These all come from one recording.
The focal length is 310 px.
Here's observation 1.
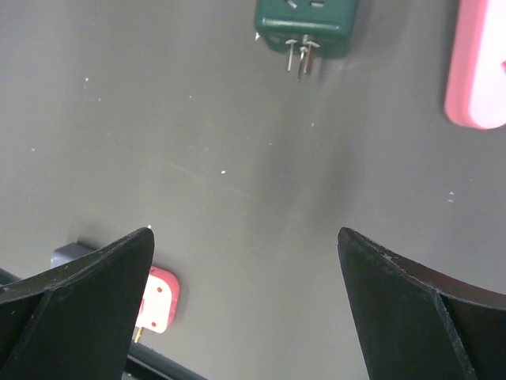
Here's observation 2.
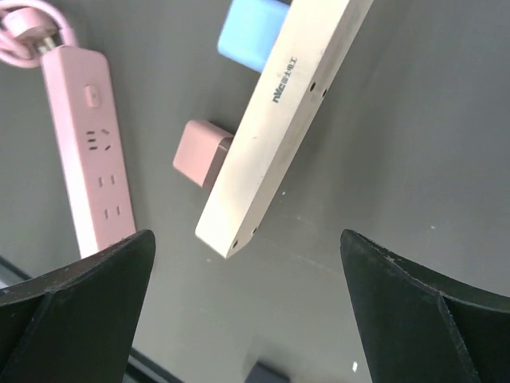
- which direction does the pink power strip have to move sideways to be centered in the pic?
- Right.
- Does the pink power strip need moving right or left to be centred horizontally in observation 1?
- Left.
